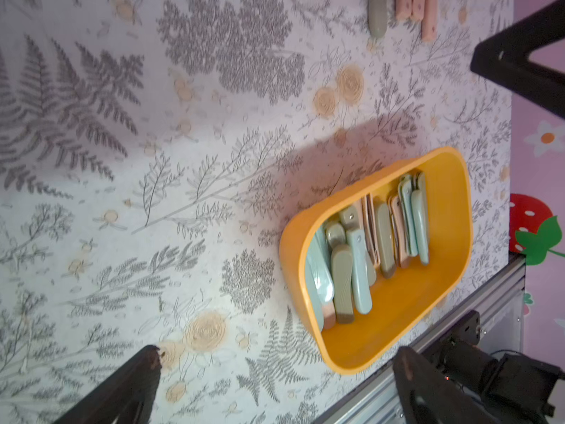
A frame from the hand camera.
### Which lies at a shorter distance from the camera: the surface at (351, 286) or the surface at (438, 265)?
surface at (351, 286)

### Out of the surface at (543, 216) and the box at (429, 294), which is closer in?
box at (429, 294)

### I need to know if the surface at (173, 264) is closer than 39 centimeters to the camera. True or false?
true

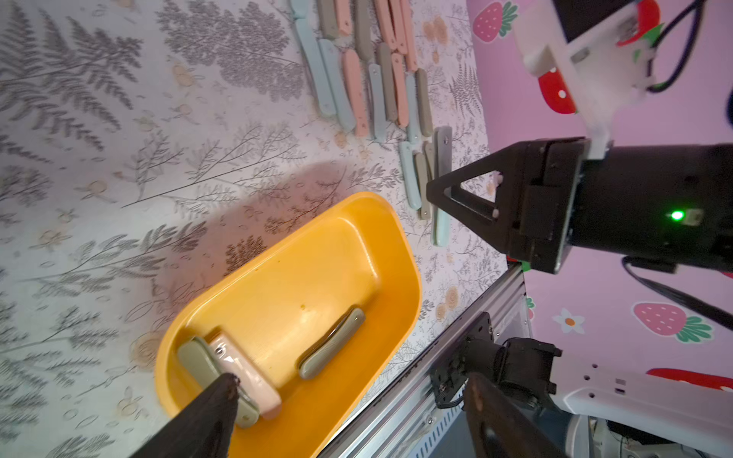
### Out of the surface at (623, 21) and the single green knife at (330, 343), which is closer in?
surface at (623, 21)

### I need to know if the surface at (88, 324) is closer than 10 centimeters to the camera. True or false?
false

